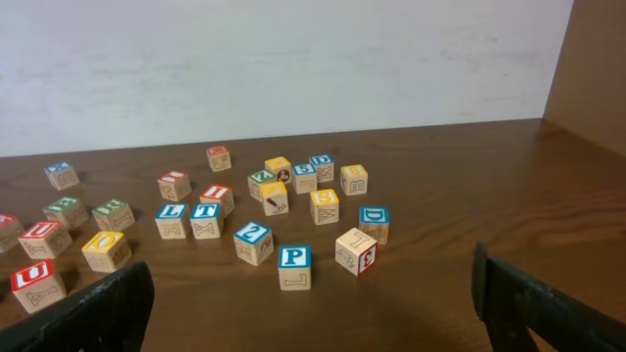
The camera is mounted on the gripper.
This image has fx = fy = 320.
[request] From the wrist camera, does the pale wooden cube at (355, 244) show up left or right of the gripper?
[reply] Right
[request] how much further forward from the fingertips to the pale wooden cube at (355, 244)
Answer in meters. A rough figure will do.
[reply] 0.18 meters
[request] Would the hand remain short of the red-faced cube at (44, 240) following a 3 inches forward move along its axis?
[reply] Yes
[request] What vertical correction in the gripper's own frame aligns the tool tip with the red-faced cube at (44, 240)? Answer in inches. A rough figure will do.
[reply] Down: 5 inches
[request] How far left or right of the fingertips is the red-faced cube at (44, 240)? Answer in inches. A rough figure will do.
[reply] Left: 11 inches
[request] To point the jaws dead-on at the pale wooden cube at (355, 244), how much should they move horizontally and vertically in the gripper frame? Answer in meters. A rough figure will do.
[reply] Right: 0.04 meters and down: 0.12 meters
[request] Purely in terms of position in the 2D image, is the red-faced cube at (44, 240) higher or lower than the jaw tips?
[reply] Higher
